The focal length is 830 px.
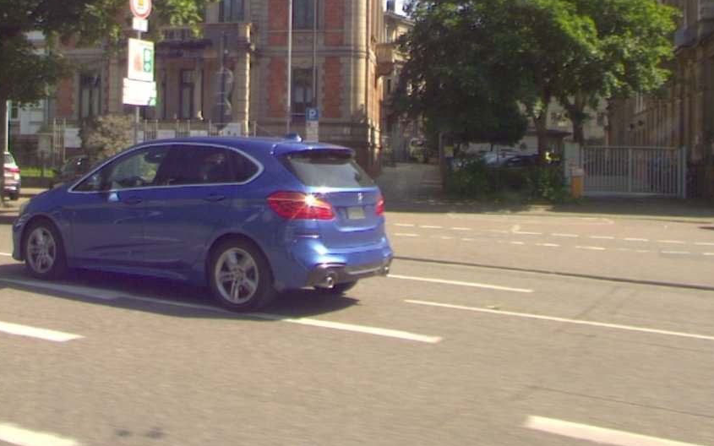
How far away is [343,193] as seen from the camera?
7201 mm

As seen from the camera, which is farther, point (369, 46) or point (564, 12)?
point (369, 46)

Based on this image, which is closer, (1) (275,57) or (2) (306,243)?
(2) (306,243)

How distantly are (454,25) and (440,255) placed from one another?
17.4m

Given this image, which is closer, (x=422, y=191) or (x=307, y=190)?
(x=307, y=190)

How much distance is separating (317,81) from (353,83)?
5.14 feet

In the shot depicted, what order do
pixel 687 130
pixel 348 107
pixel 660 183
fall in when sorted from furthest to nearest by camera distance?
1. pixel 687 130
2. pixel 348 107
3. pixel 660 183

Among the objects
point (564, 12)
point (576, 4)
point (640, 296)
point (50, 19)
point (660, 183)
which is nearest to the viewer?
point (640, 296)

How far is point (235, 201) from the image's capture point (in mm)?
7355

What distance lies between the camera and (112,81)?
34.7 m

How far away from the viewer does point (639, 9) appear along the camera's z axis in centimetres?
3102

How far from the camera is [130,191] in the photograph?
810 cm

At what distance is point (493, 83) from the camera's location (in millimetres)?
28801

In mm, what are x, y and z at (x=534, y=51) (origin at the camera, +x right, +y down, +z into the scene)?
(5616, -5368, 27709)

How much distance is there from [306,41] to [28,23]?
67.0 ft

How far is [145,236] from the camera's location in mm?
7922

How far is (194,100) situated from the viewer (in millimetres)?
36992

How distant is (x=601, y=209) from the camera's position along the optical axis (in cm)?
2950

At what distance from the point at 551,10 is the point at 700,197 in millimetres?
10790

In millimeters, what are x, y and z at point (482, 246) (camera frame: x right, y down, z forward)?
(2070, 346, 14899)

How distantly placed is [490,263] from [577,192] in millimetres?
20076

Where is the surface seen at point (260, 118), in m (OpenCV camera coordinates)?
(-4.30, -4.47, 36.85)

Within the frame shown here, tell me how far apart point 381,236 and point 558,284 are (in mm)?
3687
